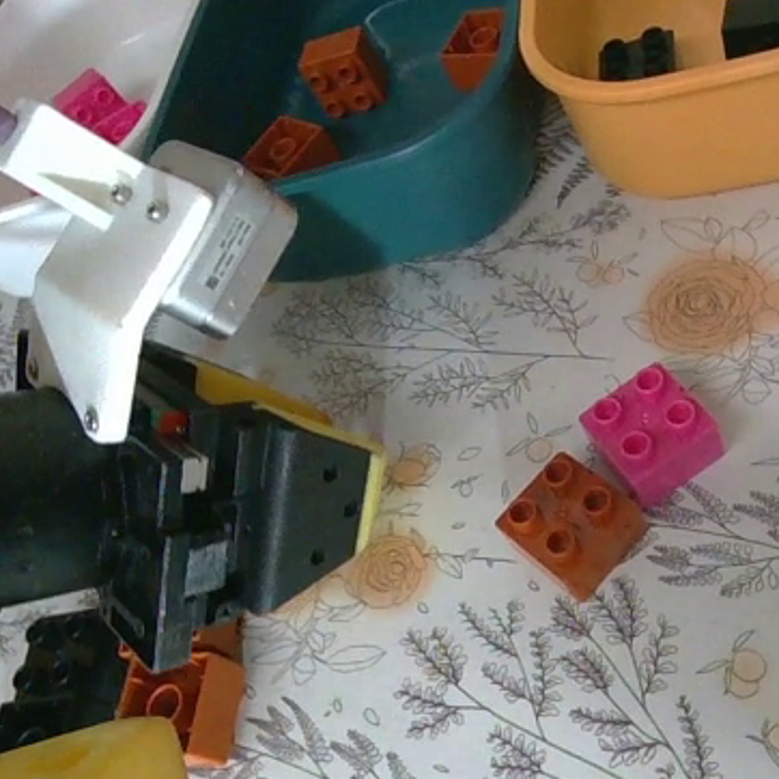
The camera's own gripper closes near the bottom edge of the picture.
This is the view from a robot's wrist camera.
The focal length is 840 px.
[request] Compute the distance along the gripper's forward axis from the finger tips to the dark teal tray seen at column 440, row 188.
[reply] 25.1cm
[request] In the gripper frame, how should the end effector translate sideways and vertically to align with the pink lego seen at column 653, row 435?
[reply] right 4.4cm, then down 3.6cm
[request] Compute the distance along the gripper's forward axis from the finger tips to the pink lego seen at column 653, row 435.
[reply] 16.0cm
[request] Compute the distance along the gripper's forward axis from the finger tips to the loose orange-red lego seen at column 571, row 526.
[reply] 14.4cm
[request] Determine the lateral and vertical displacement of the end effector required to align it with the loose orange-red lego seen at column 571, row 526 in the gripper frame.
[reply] right 1.9cm, then down 5.7cm
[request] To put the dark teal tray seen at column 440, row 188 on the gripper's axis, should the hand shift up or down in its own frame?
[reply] up
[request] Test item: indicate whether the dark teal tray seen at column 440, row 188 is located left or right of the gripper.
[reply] left
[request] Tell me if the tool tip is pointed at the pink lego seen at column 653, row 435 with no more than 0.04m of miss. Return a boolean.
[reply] false
